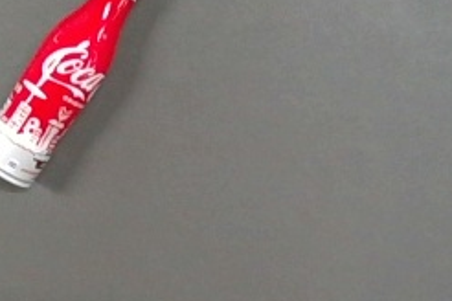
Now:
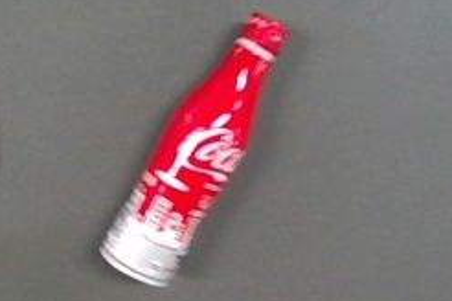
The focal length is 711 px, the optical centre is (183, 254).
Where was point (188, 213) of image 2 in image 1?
[47, 121]
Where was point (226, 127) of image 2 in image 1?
[87, 49]
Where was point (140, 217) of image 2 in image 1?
[5, 119]
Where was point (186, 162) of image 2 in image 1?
[50, 76]
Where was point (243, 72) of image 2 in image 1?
[107, 5]
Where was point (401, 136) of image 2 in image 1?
[249, 85]
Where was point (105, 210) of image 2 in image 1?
out of view
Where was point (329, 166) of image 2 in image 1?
[185, 103]
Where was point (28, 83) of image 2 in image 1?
out of view
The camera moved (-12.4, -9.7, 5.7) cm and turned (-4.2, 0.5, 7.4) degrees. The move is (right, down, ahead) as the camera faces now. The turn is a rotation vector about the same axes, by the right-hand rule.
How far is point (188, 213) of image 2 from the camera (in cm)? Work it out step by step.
In image 1: (47, 121)
Lens distortion: small
With the camera's turn undone = (47, 121) rotated by (4.2, -0.5, -7.4) degrees = (19, 86)
Disparity in x = 19 - 188 = -169 px
Pixels from centre = 19 - 183 = -164 px
Depth = (focal length × move right - pixels from centre × move ahead) / disparity = (711 × (-12.4) - (-164) × 5.7) / (-169) = (-8816.4 - (-934.8)) / (-169) = -7881.6 / (-169) = 46.6 cm
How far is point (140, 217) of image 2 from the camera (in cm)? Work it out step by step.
In image 1: (5, 119)
Lens distortion: small
With the camera's turn undone = (5, 119) rotated by (4.2, -0.5, -7.4) degrees = (-24, 89)
Disparity in x = -24 - 140 = -164 px
Pixels from centre = -24 - 183 = -207 px
Depth = (focal length × move right - pixels from centre × move ahead) / disparity = (711 × (-12.4) - (-207) × 5.7) / (-164) = (-8816.4 - (-1179.9)) / (-164) = -7636.5 / (-164) = 46.6 cm
